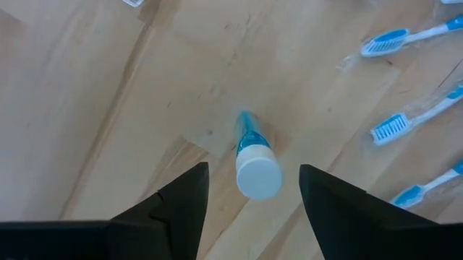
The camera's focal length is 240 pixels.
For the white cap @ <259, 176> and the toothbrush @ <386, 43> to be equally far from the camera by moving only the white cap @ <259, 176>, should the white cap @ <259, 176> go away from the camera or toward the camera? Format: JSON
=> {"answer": "away from the camera"}
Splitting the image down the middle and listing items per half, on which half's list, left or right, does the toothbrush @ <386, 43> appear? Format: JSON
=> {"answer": "right"}
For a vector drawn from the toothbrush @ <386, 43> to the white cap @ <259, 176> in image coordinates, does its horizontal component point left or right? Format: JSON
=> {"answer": "left"}
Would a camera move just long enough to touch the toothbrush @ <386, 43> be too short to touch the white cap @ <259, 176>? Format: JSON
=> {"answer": "no"}
